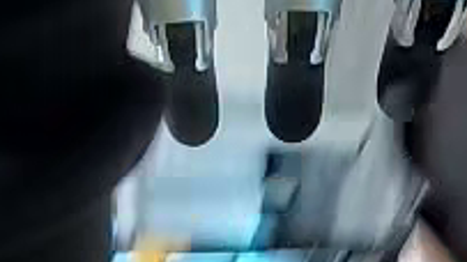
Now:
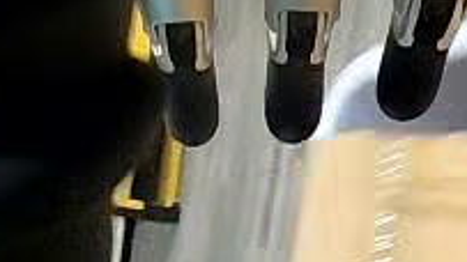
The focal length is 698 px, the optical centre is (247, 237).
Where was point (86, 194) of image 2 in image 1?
on the gripper
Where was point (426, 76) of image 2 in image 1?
on the gripper
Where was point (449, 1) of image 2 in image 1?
on the gripper
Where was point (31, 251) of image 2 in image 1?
on the gripper
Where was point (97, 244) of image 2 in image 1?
on the gripper
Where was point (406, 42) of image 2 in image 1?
on the gripper
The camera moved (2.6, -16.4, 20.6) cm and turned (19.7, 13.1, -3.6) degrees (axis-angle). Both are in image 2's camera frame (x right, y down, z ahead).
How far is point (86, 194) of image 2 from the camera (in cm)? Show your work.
Match in image 1: it moves with the camera, so can't triangulate
Depth by eye ~ 6.3 cm
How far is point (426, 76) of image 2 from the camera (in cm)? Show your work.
Match in image 1: it moves with the camera, so can't triangulate
Depth by eye ~ 15.8 cm
